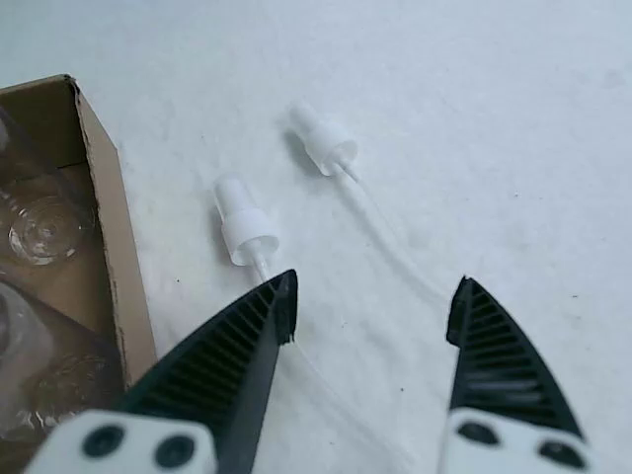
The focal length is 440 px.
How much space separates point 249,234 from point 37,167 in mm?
111

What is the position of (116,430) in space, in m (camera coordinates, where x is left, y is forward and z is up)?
(0.034, 0.074, -0.032)

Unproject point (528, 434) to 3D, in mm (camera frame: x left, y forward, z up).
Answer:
(-33, 73, -32)

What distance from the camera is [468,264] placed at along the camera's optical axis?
22.4cm

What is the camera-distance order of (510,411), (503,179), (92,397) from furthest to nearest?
1. (503,179)
2. (92,397)
3. (510,411)

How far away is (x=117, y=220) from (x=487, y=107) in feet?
0.74

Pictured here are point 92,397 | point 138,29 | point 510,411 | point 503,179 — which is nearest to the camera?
point 510,411

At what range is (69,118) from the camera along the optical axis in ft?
0.68

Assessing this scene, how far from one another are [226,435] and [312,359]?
0.12 metres

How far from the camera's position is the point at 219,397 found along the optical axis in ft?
0.29

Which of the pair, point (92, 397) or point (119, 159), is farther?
point (119, 159)

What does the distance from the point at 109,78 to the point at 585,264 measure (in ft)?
1.00

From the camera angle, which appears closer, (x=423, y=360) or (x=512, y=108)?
(x=423, y=360)

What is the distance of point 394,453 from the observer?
0.18 metres

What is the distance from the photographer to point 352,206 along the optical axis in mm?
241

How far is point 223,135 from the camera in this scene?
26.7cm

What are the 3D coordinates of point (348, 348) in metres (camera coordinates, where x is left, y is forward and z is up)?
(-0.011, 0.201, -0.050)

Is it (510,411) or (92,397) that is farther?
(92,397)

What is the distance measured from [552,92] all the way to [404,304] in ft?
0.61

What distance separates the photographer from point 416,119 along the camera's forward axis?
276 mm

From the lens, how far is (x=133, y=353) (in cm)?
15.9

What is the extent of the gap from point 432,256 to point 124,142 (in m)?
0.19

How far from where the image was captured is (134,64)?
300 millimetres
